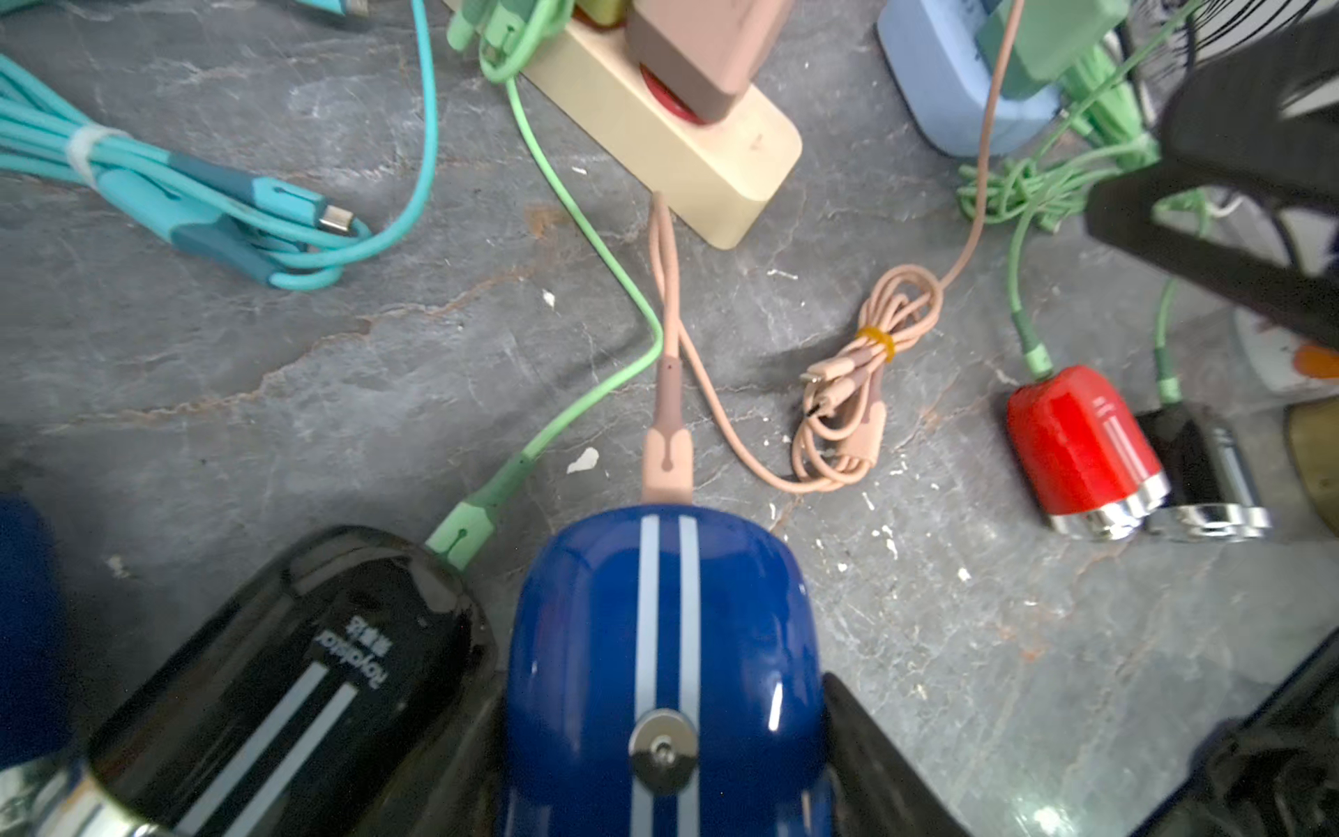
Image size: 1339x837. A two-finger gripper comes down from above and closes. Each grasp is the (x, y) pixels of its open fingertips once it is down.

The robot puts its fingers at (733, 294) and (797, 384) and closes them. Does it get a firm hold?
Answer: No

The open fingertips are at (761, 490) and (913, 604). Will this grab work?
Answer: No

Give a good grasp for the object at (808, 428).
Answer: [[836, 304], [900, 386]]

